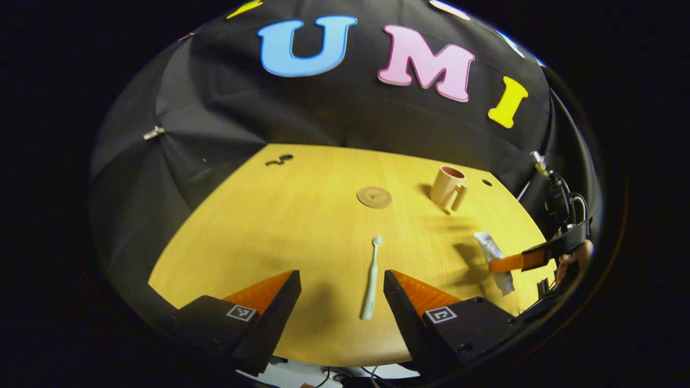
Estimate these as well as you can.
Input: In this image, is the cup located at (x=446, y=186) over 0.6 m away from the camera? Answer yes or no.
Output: No
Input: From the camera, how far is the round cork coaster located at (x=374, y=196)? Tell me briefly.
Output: Depth: 0.426 m.
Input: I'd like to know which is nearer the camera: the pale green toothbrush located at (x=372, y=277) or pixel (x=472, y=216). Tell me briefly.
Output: Looks like the pale green toothbrush located at (x=372, y=277).
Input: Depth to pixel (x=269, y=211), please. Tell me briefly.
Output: Roughly 0.352 m.
